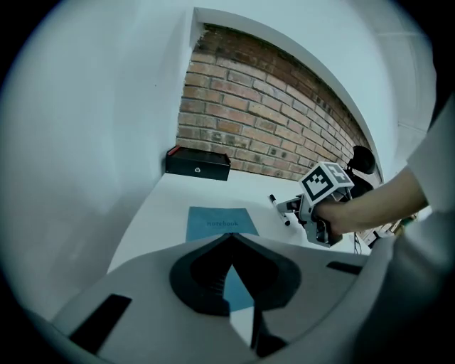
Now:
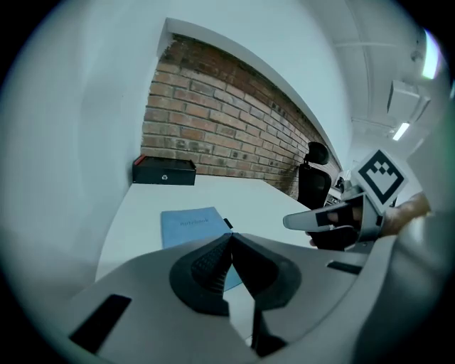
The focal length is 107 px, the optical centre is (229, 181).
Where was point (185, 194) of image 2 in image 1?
[216, 190]
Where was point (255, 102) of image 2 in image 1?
[298, 95]
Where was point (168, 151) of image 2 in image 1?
[204, 144]
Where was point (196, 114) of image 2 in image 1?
[234, 105]
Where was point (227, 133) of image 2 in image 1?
[266, 127]
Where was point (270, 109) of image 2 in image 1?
[314, 104]
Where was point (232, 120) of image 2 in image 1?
[273, 113]
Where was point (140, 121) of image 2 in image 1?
[175, 111]
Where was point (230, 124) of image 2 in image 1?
[270, 118]
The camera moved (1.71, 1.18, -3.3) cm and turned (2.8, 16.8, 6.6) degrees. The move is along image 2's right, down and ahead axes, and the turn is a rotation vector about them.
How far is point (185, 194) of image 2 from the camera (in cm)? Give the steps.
Match in image 1: (216, 190)
Lens distortion: small
Without the rotation = (216, 190) rotated by (-2.8, -16.8, -6.6) degrees = (183, 200)
Disparity in y = 200 - 194 = 6 px, too small to triangulate
Depth ≈ 36.6 cm
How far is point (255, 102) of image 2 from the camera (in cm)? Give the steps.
Match in image 1: (298, 95)
Lens distortion: too large to triangulate
Depth ≈ 57.6 cm
